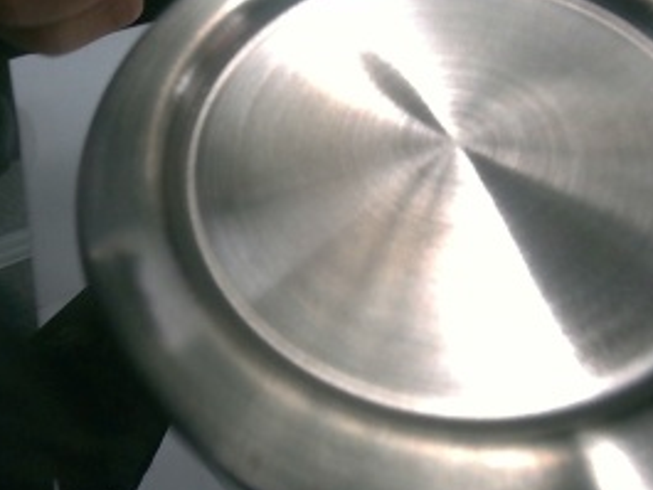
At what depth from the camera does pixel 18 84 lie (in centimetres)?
40.3

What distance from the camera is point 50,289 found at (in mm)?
273

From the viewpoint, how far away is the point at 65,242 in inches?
11.59

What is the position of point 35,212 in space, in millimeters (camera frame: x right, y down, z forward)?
(-163, -18, 312)

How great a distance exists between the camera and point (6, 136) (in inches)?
13.75

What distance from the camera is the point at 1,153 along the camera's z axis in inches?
13.51

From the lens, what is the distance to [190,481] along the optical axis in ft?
0.67

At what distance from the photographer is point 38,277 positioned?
0.917ft

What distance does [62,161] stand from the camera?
0.34 meters

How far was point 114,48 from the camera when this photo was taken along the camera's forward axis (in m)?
0.42

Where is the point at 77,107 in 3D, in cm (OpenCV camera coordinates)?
(-17.0, -9.5, 37.7)
